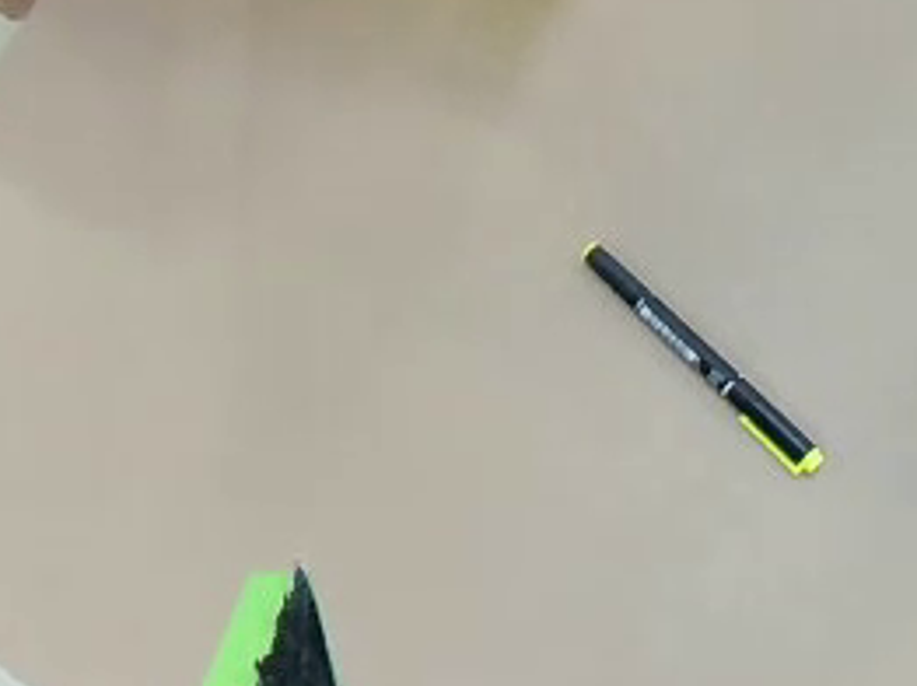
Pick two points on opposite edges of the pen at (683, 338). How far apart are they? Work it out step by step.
Actual size ≈ 13.3 cm
Opposite edges: (590, 245), (813, 468)
Apparent size = √((813 − 590)² + (468 − 245)²) = 315 px
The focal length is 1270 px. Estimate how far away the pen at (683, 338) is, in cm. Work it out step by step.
Depth = focal length × actual size / apparent size = 1270 × 13.3 / 315 = 53.6 cm
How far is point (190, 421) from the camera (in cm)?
52.5
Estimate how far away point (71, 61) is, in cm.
61.1
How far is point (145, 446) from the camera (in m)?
0.522
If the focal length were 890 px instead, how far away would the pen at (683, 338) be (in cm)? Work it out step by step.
Depth = focal length × actual size / apparent size = 890 × 13.3 / 315 = 37.6 cm
